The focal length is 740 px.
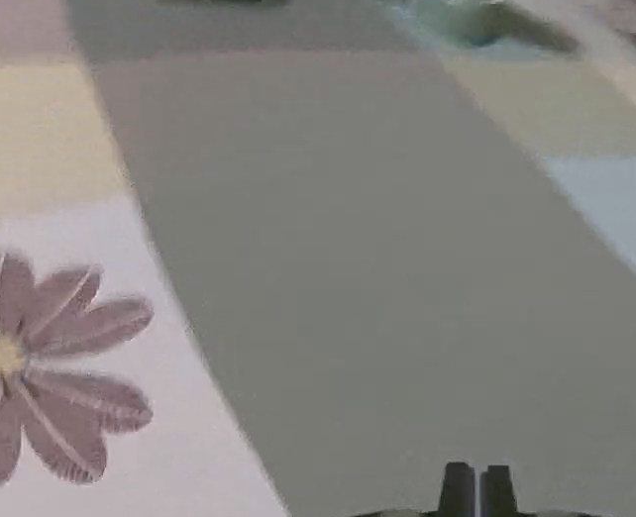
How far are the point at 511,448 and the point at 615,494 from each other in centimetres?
4.5

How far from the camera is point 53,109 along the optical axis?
34.5cm

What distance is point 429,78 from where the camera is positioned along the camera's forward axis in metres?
0.47

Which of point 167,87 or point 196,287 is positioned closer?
point 196,287

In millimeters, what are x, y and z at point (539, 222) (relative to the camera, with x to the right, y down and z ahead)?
(116, -20, 375)

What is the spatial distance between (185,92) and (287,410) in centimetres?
20.3

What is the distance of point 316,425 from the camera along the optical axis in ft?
0.81

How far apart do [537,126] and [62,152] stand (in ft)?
0.98

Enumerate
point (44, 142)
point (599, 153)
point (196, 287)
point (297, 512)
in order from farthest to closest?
point (599, 153)
point (44, 142)
point (196, 287)
point (297, 512)

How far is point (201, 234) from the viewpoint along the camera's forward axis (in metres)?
0.30

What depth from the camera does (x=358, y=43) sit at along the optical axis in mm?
481

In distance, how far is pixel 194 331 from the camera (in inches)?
10.42

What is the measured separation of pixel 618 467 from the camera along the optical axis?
10.20 inches

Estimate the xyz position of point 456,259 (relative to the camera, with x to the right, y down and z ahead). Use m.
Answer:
(0.063, 0.001, 0.333)

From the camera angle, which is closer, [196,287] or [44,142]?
[196,287]

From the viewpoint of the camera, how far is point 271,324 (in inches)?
10.88

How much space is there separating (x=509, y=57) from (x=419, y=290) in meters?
0.30

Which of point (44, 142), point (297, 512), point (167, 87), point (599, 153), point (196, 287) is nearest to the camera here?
point (297, 512)

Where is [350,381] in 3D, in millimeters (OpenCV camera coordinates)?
(11, 44, 263)

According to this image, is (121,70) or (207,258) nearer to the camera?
(207,258)

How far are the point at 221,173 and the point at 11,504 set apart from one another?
184 mm

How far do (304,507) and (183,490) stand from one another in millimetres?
38

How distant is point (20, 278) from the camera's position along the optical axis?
0.862 feet
